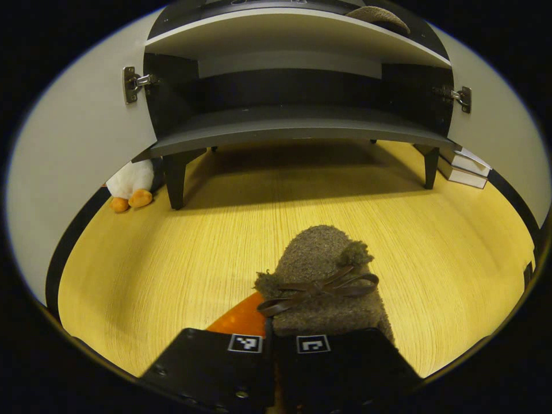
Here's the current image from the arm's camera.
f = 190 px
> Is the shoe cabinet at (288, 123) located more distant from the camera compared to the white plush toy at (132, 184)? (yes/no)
no
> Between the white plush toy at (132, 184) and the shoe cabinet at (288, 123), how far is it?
~12.9 inches
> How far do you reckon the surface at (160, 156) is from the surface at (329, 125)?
~8.5 inches
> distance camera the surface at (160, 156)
~7.6 inches
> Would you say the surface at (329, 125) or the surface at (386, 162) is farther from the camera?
the surface at (386, 162)
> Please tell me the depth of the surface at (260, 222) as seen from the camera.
~9.8 inches
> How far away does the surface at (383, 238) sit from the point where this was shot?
~8.0 inches
